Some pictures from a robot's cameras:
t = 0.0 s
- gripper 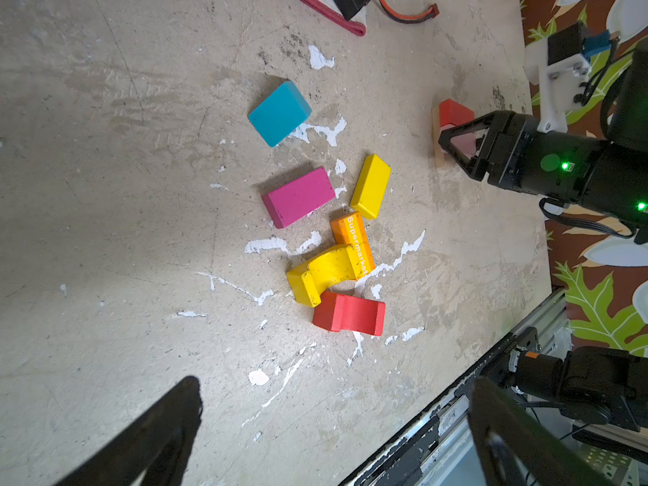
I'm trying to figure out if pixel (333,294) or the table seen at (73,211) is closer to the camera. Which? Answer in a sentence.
The table seen at (73,211) is nearer.
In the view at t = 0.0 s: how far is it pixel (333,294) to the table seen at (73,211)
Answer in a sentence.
The distance is about 18.2 centimeters.
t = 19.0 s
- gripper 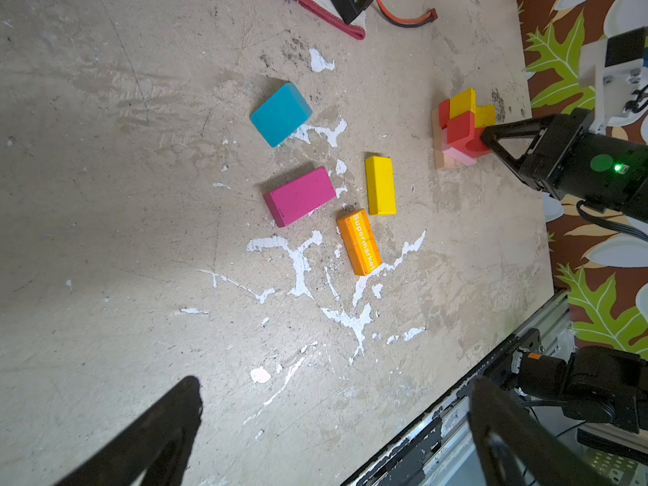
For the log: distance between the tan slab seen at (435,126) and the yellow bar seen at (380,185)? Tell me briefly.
~15.2 centimeters
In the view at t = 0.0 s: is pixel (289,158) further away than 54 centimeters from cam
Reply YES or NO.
NO
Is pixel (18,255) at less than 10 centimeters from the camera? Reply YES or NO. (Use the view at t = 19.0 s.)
NO
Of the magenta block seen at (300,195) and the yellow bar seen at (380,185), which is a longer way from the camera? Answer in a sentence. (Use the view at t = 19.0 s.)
The yellow bar is more distant.
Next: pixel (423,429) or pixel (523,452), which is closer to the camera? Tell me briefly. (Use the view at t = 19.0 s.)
pixel (523,452)
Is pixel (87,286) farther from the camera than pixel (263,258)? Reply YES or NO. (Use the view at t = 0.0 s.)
NO
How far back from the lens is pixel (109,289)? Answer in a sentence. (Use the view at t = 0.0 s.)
I'd say 17.5 centimeters.
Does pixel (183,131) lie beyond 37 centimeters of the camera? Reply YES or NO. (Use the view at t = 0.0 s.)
NO
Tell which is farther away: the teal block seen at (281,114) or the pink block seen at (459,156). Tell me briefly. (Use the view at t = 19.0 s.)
Probably the pink block.
